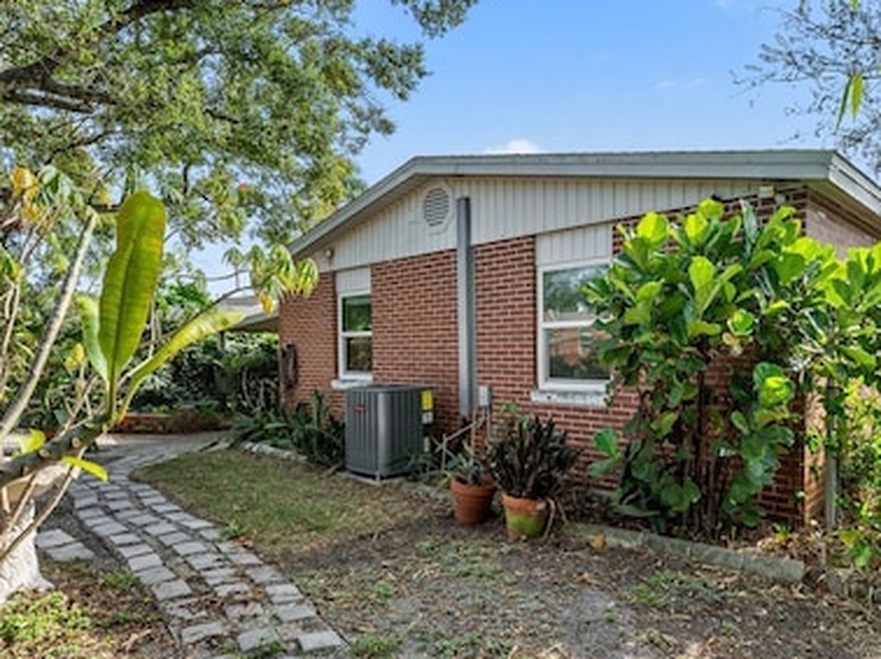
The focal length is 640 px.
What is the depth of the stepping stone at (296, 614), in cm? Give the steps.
Endpoints: (275, 614), (316, 610)
Real size ≈ 23.1 cm
Apparent size = √((316 − 275)² + (614 − 610)²) = 41 px
Depth = focal length × real size / apparent size = 640 × 23.1 / 41 = 360.6 cm
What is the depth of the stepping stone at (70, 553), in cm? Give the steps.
Endpoints: (48, 555), (91, 550)
Real size ≈ 32.0 cm
Apparent size = √((91 − 48)² + (555 − 550)²) = 43 px
Depth = focal length × real size / apparent size = 640 × 32.0 / 43 = 476.3 cm
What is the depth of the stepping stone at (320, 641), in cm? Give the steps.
Endpoints: (299, 646), (341, 638)
Real size ≈ 22.1 cm
Apparent size = √((341 − 299)² + (646 − 638)²) = 43 px
Depth = focal length × real size / apparent size = 640 × 22.1 / 43 = 328.9 cm
